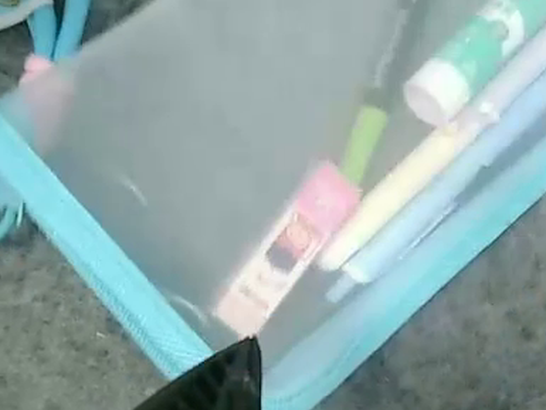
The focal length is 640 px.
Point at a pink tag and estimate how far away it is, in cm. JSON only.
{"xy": [326, 199], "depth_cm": 21.4}
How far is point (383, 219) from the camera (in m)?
0.215
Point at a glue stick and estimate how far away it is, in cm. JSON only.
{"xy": [519, 10], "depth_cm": 21.6}
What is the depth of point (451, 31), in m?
0.226
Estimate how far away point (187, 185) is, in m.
0.204
